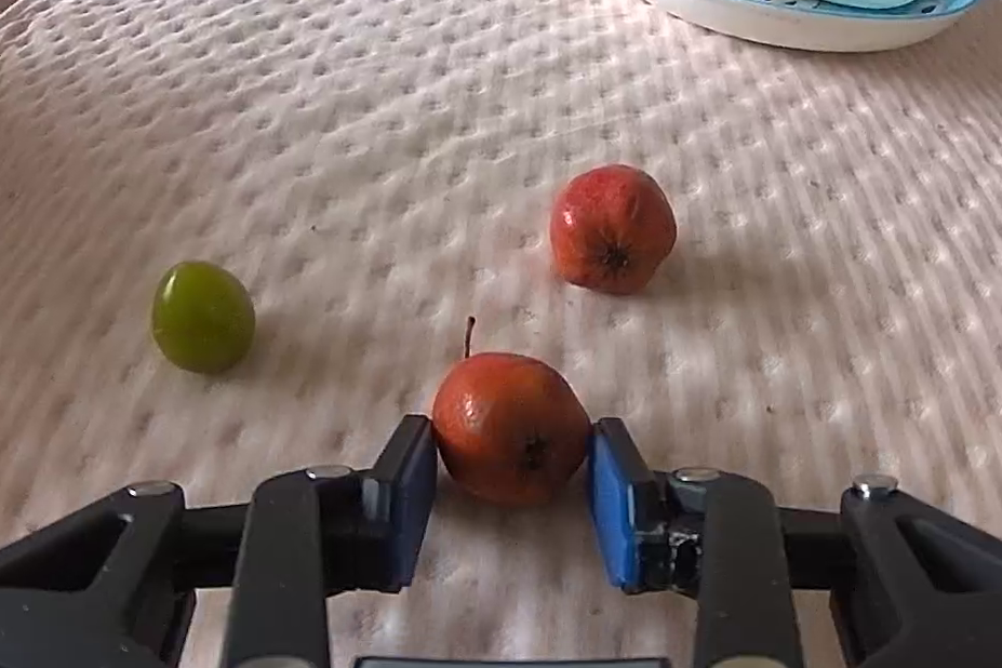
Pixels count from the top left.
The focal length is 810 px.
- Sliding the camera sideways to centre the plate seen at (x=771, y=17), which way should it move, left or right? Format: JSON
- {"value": "right"}
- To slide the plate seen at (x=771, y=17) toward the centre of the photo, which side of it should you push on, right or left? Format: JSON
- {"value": "right"}
